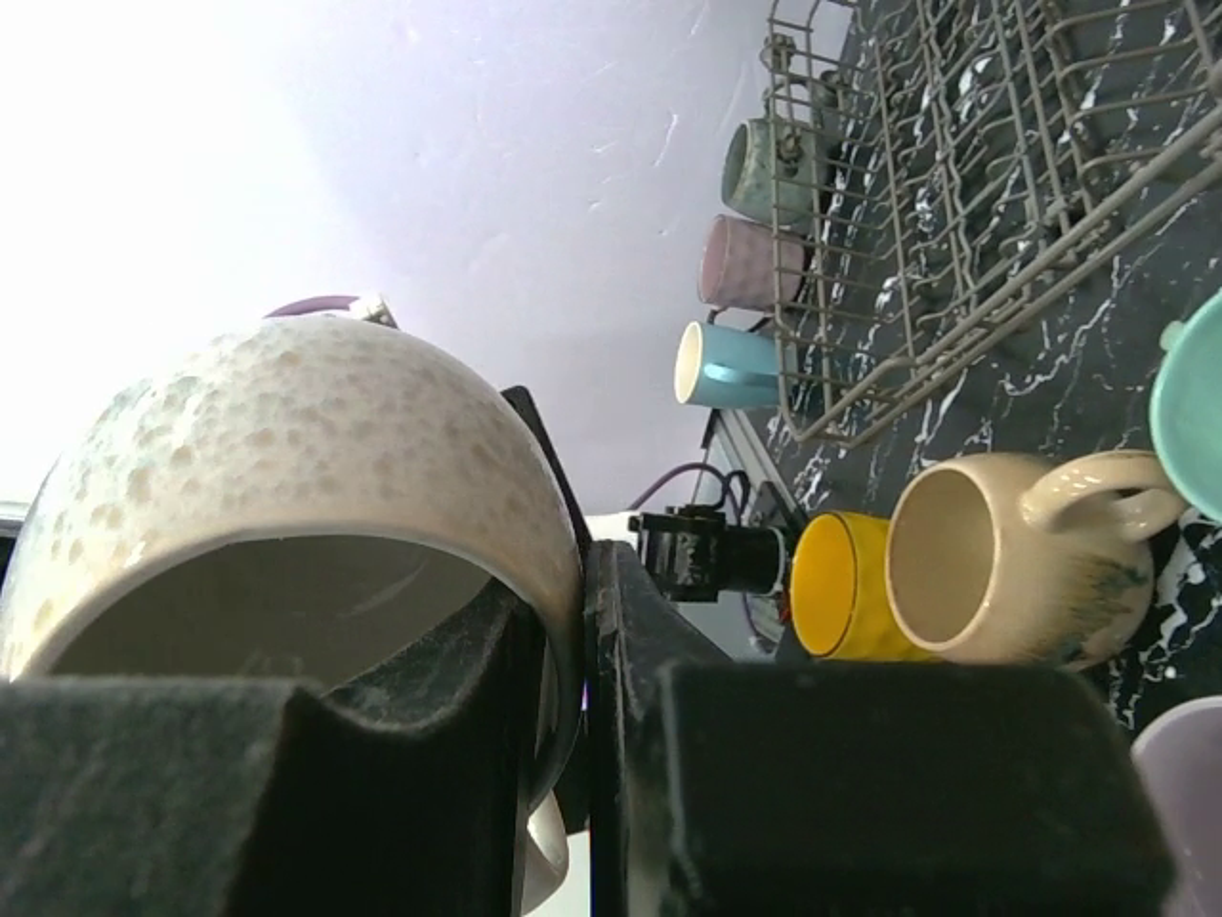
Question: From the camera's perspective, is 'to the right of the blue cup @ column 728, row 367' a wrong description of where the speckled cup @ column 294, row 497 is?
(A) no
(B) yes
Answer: B

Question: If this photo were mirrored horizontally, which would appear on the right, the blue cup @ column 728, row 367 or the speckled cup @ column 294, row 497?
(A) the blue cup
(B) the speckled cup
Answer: B

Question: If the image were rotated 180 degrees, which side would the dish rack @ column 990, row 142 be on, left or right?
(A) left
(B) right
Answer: A

